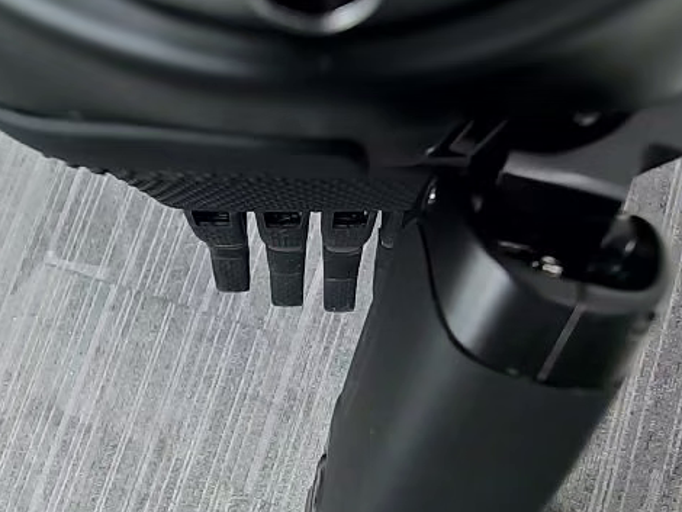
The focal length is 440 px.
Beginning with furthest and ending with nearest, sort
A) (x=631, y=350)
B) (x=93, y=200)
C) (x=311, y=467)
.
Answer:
(x=93, y=200) → (x=311, y=467) → (x=631, y=350)

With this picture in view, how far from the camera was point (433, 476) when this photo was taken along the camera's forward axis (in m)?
0.064

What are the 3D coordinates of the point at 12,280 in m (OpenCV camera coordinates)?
(-0.531, 0.040, 0.691)

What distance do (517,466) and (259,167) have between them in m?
0.055

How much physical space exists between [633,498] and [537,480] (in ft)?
1.855

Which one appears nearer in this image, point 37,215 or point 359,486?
point 359,486

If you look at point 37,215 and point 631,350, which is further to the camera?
point 37,215

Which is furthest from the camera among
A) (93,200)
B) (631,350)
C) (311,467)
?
(93,200)

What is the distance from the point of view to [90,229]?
687mm

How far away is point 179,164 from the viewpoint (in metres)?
0.061

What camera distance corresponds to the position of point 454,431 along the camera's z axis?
0.060 m

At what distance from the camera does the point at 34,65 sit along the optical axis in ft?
0.158

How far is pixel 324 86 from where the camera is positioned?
5.1 centimetres

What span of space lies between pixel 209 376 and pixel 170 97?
60.3 cm

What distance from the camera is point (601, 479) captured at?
492 millimetres

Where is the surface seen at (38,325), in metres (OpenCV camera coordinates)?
(-0.473, 0.109, 0.664)

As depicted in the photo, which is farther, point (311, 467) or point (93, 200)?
point (93, 200)

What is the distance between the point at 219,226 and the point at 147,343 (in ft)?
1.911

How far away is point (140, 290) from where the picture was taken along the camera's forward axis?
0.648 metres

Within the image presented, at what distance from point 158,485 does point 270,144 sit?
0.661 meters

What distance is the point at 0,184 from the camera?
2.423ft

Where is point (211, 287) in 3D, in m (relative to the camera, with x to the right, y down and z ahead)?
(-0.189, 0.047, 0.630)

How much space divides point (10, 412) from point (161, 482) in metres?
0.276
